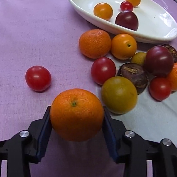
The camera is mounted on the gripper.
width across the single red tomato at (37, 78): 0.029m
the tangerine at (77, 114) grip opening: 0.042m
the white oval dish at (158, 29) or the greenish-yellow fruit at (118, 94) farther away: the white oval dish
